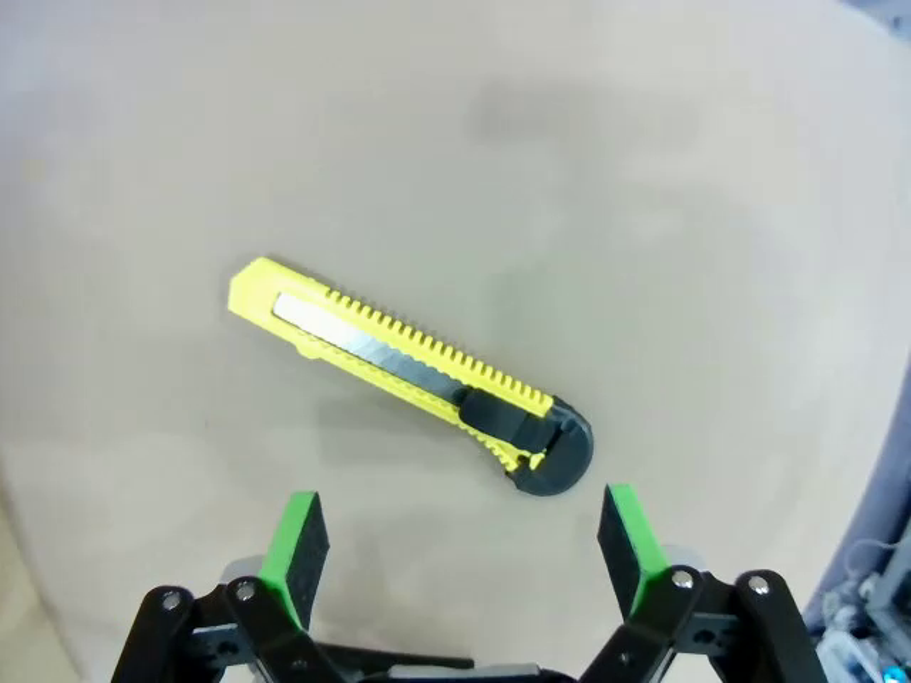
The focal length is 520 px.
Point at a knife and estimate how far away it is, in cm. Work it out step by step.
Location: (413, 379)
Endpoints: (248, 264), (584, 472)
Size in the image = sqrt((584 - 248)**2 + (472 - 264)**2) = 395 px
Actual size ~ 14.4 cm
Distance from the camera = focal length * actual size / size in the image = 520 * 14.4 / 395 = 19.0 cm
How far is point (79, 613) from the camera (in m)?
0.23
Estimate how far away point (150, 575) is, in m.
0.22
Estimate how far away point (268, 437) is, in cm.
19.3
